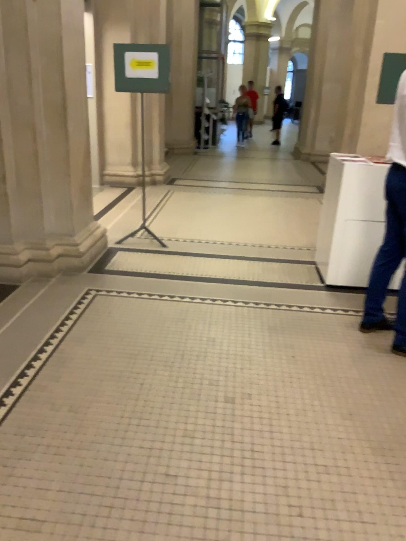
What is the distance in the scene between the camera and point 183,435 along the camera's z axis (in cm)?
202

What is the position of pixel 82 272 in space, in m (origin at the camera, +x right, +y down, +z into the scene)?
(-0.98, 0.07, 3.72)

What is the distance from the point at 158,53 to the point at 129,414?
10.7ft

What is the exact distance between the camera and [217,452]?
1.93m

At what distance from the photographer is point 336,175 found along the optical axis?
3.50 metres

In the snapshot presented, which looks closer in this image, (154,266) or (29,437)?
(29,437)

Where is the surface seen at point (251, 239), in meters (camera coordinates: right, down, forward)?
(0.51, -0.27, 4.71)

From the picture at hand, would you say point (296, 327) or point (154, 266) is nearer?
point (296, 327)

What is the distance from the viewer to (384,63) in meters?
4.02

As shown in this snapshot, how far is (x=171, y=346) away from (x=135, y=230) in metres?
2.30

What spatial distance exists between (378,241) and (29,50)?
9.60ft

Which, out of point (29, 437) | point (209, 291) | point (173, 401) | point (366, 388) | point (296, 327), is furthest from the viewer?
point (209, 291)

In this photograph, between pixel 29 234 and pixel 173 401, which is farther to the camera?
pixel 29 234

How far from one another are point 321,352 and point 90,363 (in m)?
1.34

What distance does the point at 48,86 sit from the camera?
337 centimetres

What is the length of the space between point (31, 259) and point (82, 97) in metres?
1.35

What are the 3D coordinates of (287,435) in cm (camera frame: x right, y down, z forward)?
(38, 77, 204)

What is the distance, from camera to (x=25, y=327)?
113 inches

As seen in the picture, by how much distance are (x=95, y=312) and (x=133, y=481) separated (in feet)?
4.91

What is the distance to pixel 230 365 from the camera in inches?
101

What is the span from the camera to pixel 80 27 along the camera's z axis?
343 centimetres

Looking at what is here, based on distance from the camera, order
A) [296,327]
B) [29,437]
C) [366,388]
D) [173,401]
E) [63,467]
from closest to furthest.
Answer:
1. [63,467]
2. [29,437]
3. [173,401]
4. [366,388]
5. [296,327]

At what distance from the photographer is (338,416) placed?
2178 millimetres
